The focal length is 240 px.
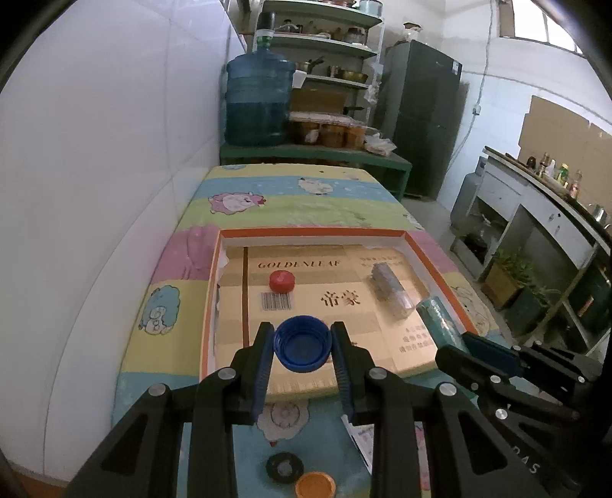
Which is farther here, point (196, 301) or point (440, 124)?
point (440, 124)

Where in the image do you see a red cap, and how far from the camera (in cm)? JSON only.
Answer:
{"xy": [282, 280], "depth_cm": 26.9}

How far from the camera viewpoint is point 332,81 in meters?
1.484

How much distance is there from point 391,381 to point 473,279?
59.64 inches

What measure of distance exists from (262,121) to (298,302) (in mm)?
789

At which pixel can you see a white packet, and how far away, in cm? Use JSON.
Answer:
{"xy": [363, 440], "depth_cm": 15.3}

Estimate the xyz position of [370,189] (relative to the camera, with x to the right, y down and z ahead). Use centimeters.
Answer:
(18.2, -21.0, 59.0)

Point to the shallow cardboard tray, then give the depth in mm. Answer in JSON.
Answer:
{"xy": [313, 232], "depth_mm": 345}

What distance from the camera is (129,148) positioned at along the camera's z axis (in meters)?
0.197

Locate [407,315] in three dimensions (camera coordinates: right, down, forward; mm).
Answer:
(129, 59, 265)

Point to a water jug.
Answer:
(259, 99)

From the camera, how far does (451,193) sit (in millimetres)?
1903

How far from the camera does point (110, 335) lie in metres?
0.172

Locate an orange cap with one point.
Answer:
(315,484)

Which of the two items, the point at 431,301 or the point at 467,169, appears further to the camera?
the point at 467,169

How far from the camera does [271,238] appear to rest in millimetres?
337

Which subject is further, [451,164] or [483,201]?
[451,164]

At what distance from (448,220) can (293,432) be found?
2.167 metres

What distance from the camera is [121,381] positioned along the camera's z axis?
0.163 m

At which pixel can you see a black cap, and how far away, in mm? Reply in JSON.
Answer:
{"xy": [284, 467], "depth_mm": 131}

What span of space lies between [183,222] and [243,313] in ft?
0.805

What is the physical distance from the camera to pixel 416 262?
1.115ft

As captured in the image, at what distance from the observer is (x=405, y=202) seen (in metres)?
1.931
